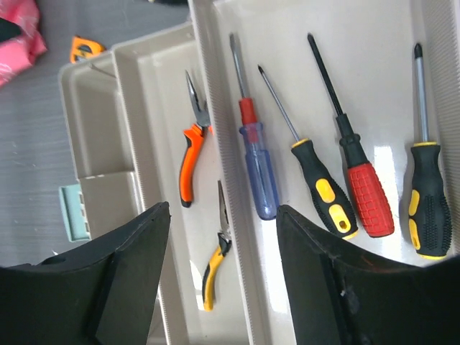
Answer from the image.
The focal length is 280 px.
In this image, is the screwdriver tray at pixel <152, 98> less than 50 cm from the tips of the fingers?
yes
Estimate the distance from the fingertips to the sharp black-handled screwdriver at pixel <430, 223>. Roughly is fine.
15 cm
